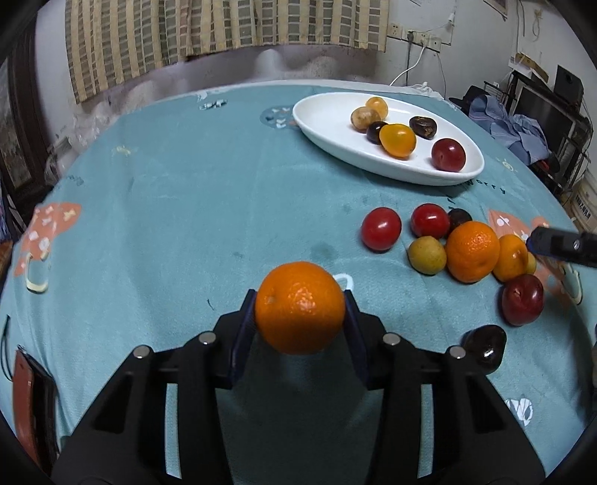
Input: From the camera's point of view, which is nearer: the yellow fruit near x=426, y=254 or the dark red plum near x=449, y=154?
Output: yellow fruit
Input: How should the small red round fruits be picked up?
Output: Gently, with a light squeeze.
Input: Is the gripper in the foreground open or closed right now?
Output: The gripper is partly open, with its fingers on either side of an orange fruit.
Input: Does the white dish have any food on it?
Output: Yes, there are several small fruits on the white dish.
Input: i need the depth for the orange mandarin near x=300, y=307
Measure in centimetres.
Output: 9.1
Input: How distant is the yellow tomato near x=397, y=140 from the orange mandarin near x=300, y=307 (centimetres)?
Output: 20.8
